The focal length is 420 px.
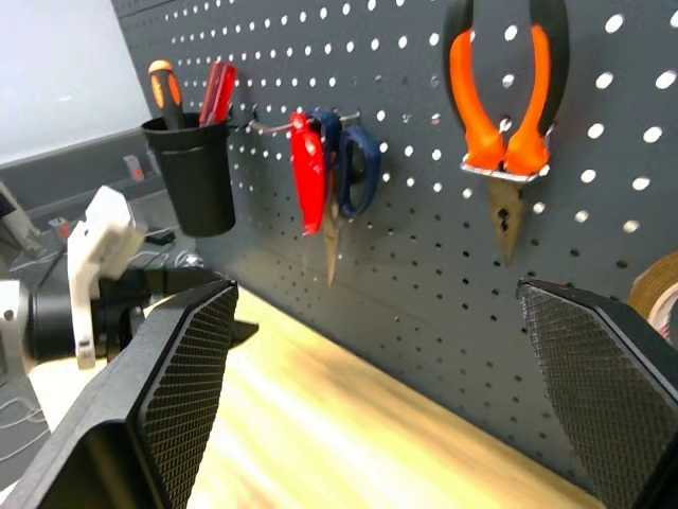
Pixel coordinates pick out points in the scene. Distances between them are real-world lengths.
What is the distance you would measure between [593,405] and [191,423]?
2.90 inches

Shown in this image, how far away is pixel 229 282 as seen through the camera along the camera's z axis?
0.103m

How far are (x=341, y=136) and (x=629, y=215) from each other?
0.636ft

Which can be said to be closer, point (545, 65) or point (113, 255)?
point (545, 65)

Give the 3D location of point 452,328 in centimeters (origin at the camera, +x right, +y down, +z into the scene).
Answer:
(9.8, 6.2, 34.5)

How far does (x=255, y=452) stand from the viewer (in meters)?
0.383

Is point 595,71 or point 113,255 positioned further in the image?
point 113,255

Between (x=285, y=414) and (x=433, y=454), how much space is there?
14.7 centimetres

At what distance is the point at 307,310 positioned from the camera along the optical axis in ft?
1.739

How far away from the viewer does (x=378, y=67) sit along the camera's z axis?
283mm

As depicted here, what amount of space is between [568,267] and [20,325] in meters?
0.323

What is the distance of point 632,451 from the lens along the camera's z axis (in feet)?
0.218

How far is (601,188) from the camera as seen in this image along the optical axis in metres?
0.214

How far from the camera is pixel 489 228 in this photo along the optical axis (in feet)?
0.892

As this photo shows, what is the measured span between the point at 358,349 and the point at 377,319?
2.77 inches

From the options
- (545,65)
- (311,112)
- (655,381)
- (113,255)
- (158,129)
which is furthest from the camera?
(158,129)

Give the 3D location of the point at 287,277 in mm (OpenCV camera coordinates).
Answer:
(-60, 30, 533)

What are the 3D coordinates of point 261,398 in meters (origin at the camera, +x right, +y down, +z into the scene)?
(-0.078, 0.153, 0.439)

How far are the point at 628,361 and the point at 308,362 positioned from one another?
1.393 ft

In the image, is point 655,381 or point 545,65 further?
point 545,65

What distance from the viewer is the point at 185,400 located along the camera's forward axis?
72mm

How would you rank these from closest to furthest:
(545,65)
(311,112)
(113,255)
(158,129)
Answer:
(545,65) → (113,255) → (311,112) → (158,129)

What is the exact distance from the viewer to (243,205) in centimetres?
53.3
